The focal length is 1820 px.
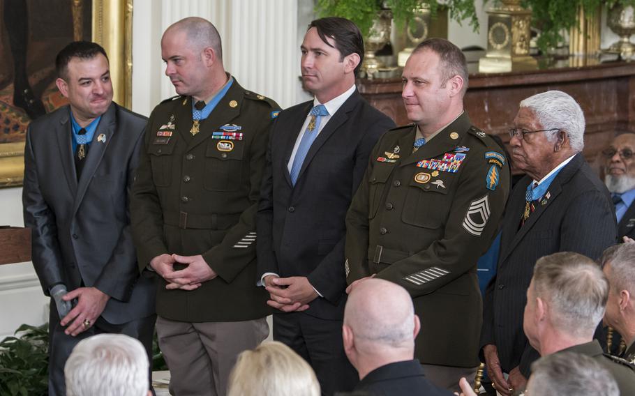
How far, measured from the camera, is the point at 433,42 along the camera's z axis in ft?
23.1

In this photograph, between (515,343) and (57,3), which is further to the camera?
(57,3)

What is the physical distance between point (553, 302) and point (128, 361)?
1.49 m

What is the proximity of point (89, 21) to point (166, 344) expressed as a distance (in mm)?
3048

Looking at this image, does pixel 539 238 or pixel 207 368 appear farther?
pixel 207 368

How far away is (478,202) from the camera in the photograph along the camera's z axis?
6.76 metres

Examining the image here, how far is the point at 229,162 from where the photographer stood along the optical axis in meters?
7.95

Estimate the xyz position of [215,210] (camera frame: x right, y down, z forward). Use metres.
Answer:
(-0.44, 0.05, 7.96)

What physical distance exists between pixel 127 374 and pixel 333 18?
3.55 meters

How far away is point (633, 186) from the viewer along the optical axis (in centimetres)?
1061

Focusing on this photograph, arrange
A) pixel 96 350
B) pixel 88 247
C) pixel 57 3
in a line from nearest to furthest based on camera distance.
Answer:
1. pixel 96 350
2. pixel 88 247
3. pixel 57 3

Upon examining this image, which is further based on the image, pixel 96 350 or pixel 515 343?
pixel 515 343

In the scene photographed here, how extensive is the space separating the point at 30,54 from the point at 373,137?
344 centimetres

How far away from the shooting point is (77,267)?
8249 millimetres

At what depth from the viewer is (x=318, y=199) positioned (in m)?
7.56

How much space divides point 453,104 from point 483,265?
271 centimetres

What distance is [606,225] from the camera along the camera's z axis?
6.79 m

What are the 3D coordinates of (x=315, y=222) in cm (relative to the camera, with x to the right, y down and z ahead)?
(-1, 10, 756)

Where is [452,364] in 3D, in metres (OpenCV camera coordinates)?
(0.52, 0.64, 6.97)

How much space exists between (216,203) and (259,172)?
0.23 m

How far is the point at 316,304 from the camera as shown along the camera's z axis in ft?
24.8

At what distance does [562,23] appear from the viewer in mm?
14854

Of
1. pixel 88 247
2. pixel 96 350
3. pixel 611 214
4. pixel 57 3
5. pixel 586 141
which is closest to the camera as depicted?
pixel 96 350
